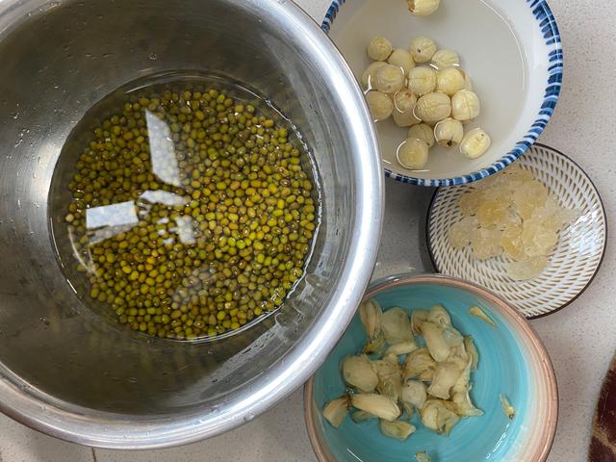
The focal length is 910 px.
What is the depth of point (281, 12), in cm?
38.0
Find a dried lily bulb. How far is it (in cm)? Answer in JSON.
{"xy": [376, 405], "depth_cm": 46.0}
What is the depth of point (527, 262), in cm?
48.6
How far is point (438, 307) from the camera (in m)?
0.48
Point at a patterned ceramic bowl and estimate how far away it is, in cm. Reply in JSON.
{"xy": [565, 256], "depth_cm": 49.0}
